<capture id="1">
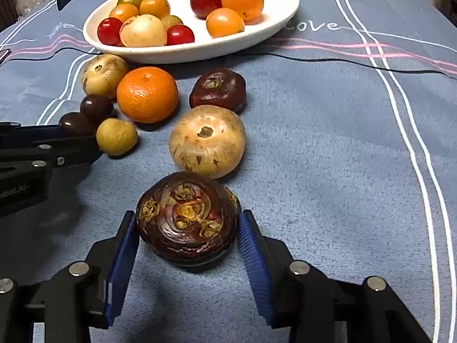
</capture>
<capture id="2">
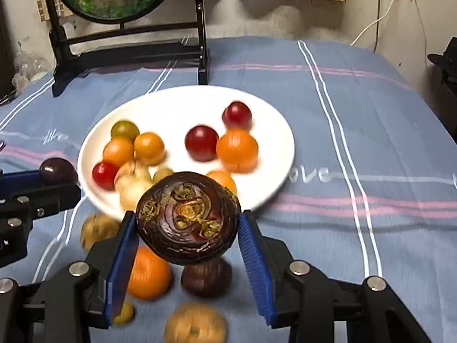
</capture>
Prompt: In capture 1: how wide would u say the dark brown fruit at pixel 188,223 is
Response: 4.5 centimeters

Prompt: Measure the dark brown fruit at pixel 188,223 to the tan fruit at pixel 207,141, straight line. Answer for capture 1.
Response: 5.0 centimeters

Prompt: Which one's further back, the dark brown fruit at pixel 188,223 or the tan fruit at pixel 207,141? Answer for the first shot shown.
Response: the tan fruit

